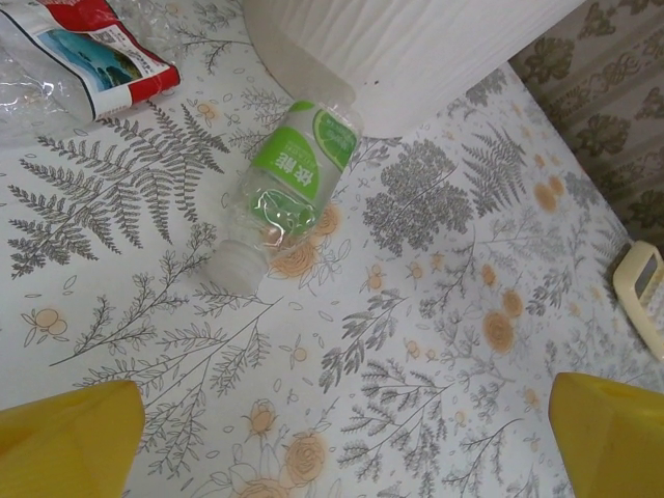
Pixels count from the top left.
### Which way, left or right in the image, would the green bottle at 292,187 be shoved if the red bottle at 99,47 were pushed straight into it?
right

### If someone looked at this image through the back of the sheet, on which side of the red bottle at 99,47 would they see the green bottle at 292,187, right or left?
left

### If the photo is revealed on screen with an upward wipe, which of the red bottle at 99,47 or the green bottle at 292,187 shows up first?
the green bottle

### Sweeping your gaze down the frame from its upper edge, which would you notice first, the red bottle at 99,47 or the green bottle at 292,187?
the red bottle

